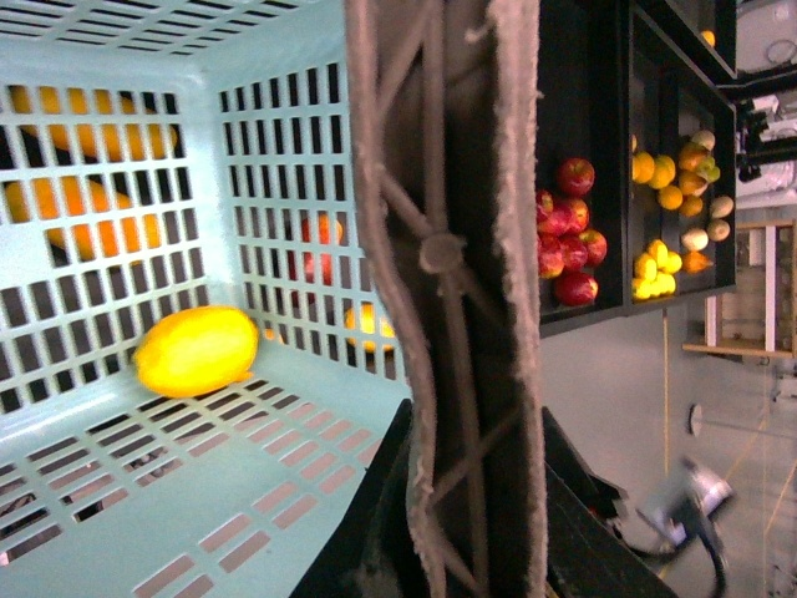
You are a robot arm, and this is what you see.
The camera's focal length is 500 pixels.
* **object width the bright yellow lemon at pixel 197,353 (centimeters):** 5.4
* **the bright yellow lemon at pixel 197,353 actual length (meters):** 0.077
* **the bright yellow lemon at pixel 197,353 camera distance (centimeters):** 31.0
